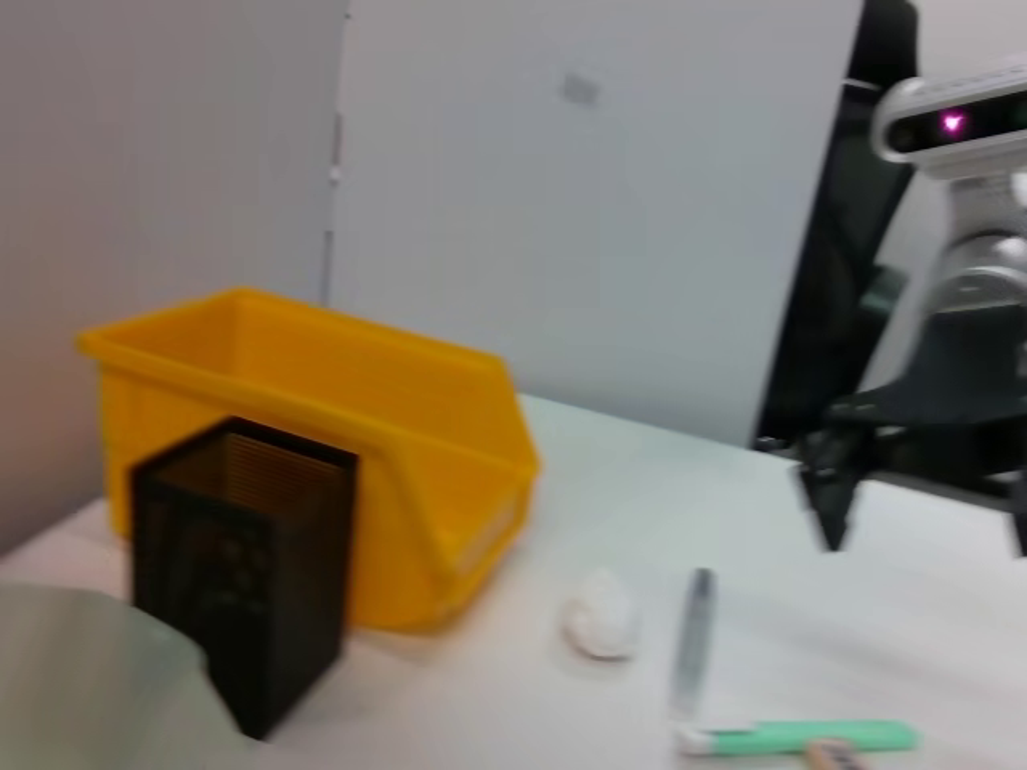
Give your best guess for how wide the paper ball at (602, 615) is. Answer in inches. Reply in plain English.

From the image, the width of the paper ball at (602, 615) is estimated at 1.6in.

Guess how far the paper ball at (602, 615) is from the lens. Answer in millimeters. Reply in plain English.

The paper ball at (602, 615) has a depth from the camera of 510mm.

